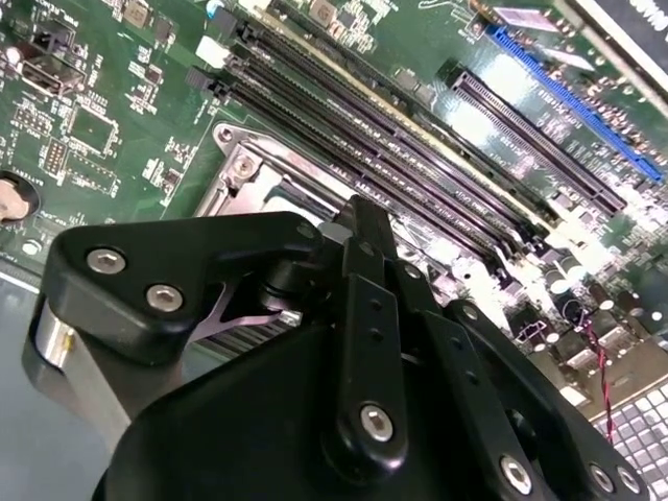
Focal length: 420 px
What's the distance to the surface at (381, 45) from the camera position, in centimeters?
That's 14.6 cm.

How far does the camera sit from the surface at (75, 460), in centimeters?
Roughly 27.0 cm from the viewpoint.

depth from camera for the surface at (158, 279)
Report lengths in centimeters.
The surface at (158, 279) sits about 7.7 cm away.

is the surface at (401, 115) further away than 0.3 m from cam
No.

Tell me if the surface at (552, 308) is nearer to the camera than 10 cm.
No.

